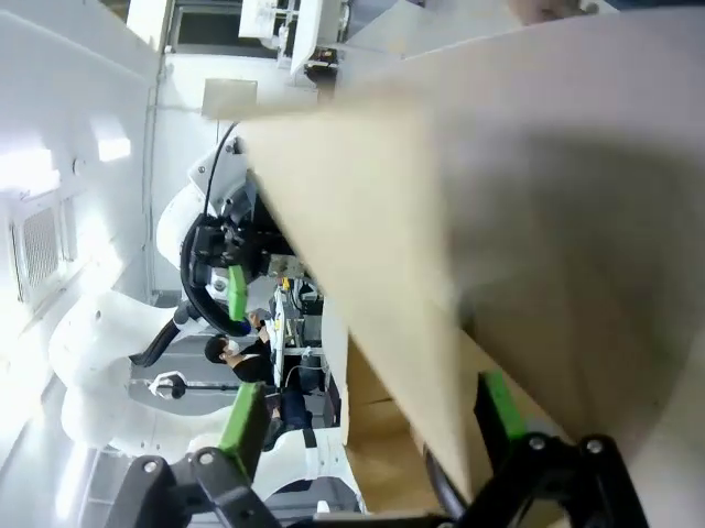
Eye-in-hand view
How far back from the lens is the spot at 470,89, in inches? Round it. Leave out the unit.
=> 13
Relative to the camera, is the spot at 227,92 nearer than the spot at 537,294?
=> No
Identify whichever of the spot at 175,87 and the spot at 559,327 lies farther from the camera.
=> spot at 175,87
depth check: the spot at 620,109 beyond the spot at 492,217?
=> No
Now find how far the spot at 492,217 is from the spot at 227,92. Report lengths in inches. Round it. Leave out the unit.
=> 221
